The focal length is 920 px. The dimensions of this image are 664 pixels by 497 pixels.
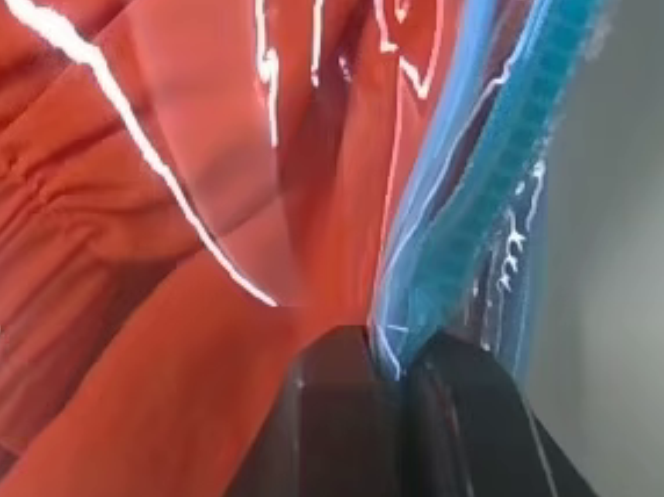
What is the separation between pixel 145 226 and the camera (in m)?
0.118

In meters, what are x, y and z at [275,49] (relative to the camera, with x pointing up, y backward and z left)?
(0.024, -0.112, 0.007)

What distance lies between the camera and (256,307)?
0.111 m

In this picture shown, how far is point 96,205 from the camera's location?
119 mm

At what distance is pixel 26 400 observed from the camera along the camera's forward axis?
0.387 ft

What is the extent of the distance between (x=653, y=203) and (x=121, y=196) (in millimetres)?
65

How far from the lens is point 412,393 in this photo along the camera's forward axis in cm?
7.7

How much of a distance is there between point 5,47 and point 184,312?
4.7 centimetres

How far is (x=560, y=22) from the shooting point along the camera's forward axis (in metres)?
0.078

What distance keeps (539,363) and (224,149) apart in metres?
0.046

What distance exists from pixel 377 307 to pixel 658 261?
0.122 feet

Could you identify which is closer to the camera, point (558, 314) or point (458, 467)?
point (458, 467)

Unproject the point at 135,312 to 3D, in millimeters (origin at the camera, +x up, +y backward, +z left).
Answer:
(-8, -117, 25)

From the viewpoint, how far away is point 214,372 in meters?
0.110

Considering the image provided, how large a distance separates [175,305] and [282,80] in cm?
3.1

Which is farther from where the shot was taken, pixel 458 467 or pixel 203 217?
pixel 203 217

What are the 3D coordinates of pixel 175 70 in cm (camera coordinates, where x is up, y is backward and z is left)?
(2.2, -11.7, 2.0)

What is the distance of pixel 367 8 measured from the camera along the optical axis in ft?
0.350

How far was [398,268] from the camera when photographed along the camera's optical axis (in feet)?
0.270

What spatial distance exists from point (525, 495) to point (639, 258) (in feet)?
0.148
